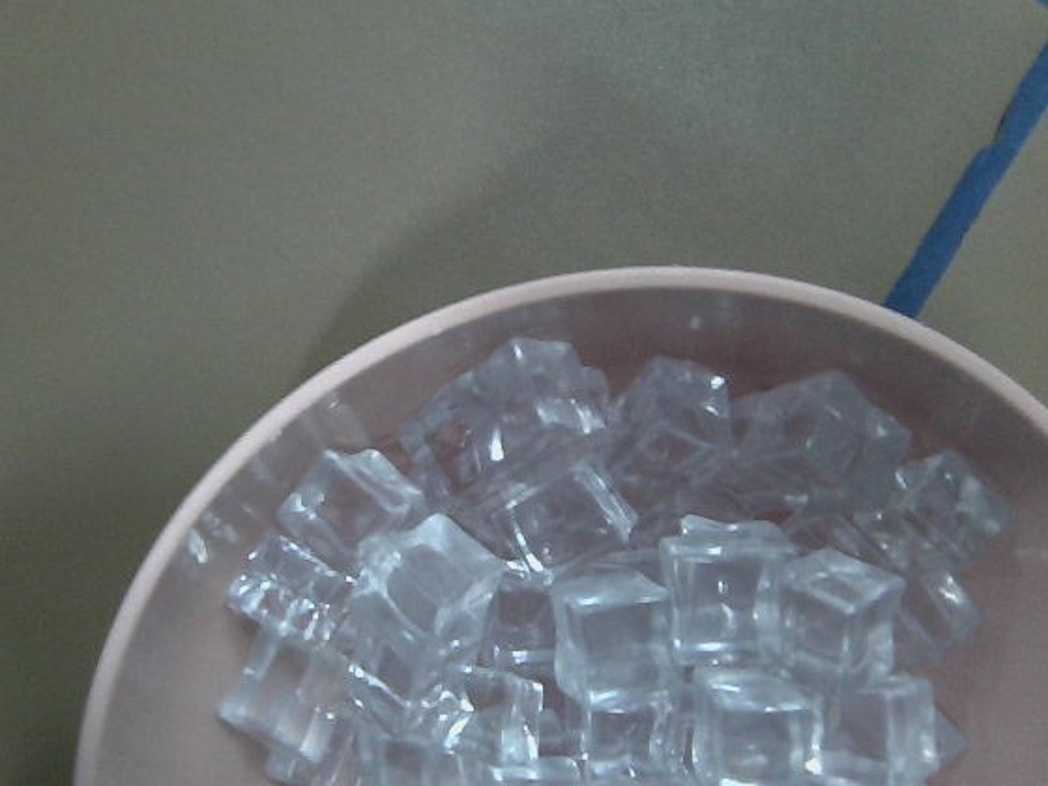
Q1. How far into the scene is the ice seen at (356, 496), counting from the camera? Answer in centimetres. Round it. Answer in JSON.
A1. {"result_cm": 19}

